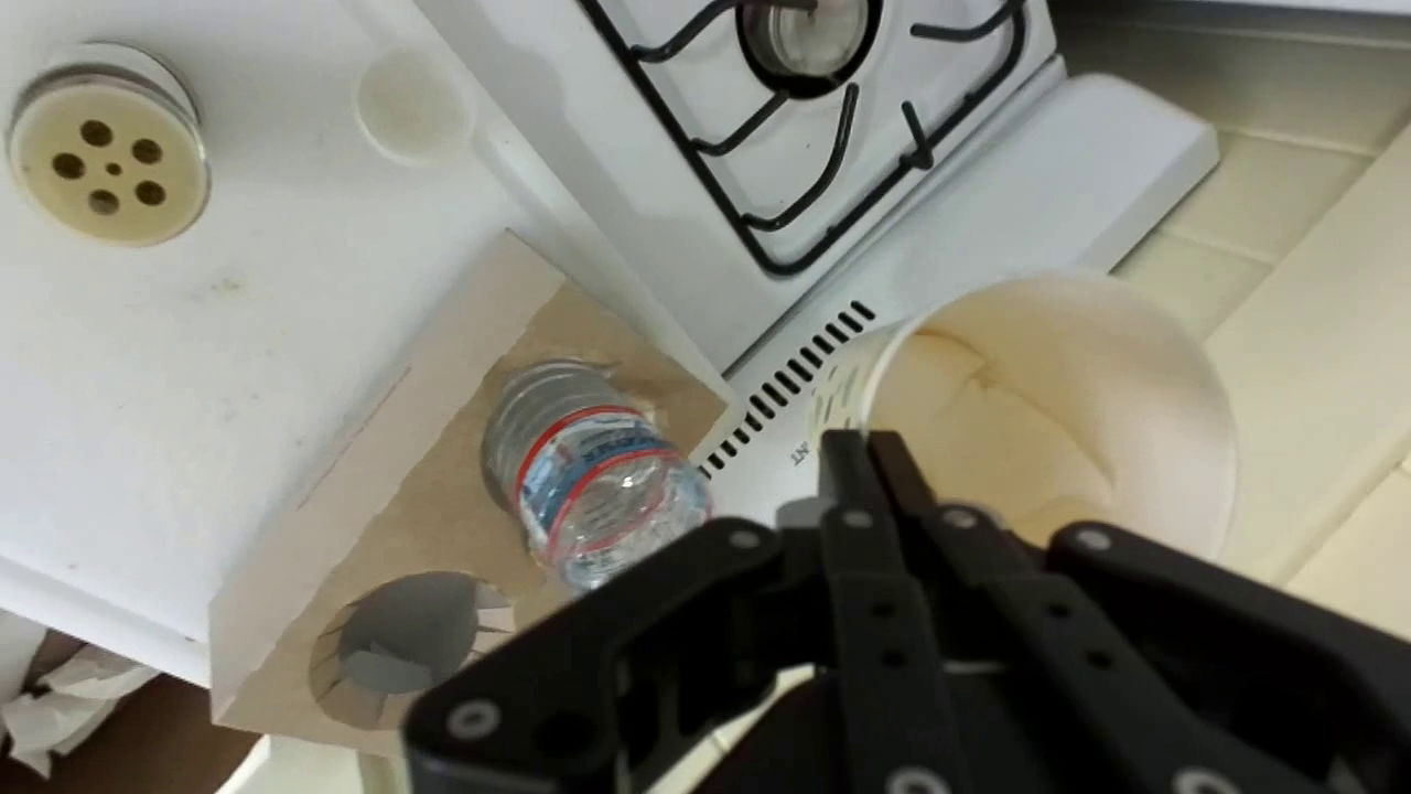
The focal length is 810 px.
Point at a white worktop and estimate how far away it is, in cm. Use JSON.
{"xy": [310, 276], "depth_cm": 33.4}
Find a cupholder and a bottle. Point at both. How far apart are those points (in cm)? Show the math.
Cupholder: pixel (423, 517), depth ≈ 31.6 cm
Bottle: pixel (601, 475), depth ≈ 27.4 cm
Difference in the image plane ≈ 7.7 cm
Depth difference = 31.6 − 27.4 = 4.2 cm
Distance = √(difference in the image plane² + depth difference²) = √(7.7² + 4.2²) = 8.8 cm
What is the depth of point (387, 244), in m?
0.343
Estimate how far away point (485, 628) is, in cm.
36.1
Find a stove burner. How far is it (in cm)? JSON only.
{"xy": [815, 40], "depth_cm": 45.4}
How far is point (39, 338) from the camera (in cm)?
29.6
